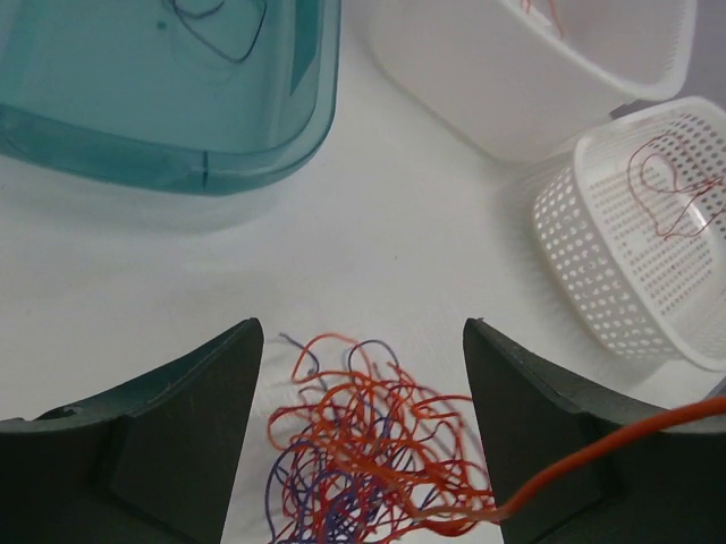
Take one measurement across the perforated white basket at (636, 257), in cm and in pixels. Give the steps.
Physical span ~ 23.8 cm
Edge pixels: (630, 116), (630, 358)
Apparent span = 358 - 116 = 242 px
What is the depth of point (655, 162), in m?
0.575
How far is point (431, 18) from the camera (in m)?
0.367
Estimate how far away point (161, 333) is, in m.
0.282
